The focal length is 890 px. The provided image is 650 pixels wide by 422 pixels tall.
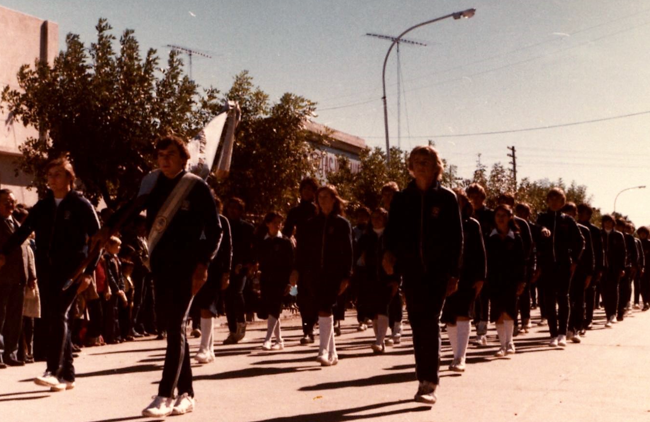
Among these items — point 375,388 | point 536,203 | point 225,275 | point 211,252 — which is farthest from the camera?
point 536,203

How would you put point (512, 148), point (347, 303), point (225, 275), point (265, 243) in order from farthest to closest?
point (512, 148) > point (347, 303) > point (265, 243) > point (225, 275)

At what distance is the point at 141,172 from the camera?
52.8ft

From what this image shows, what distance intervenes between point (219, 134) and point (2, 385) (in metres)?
6.46

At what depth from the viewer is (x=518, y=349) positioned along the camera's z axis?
38.2 ft

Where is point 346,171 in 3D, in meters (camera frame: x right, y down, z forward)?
(0.75, -1.42, 31.69)

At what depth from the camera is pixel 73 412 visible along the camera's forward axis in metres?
6.49

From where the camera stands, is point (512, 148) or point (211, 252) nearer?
point (211, 252)

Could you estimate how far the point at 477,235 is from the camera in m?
9.54

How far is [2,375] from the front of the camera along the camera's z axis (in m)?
8.67

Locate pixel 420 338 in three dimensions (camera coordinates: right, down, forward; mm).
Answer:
(748, 995, 6979)

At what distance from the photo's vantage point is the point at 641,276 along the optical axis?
21.9m

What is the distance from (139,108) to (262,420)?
34.9ft

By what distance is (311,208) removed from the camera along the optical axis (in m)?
10.9

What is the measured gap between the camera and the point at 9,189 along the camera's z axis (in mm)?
9637

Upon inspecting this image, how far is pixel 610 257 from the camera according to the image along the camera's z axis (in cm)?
1662

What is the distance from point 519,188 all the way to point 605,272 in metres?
28.4

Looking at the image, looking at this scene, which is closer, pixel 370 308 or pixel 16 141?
pixel 370 308

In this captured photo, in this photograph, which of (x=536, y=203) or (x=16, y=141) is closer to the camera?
(x=16, y=141)

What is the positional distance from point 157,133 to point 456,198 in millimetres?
9977

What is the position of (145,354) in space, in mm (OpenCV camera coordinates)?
(-2132, 1706, 10569)

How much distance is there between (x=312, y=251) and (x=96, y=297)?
320 cm

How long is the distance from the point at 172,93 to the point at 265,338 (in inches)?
227
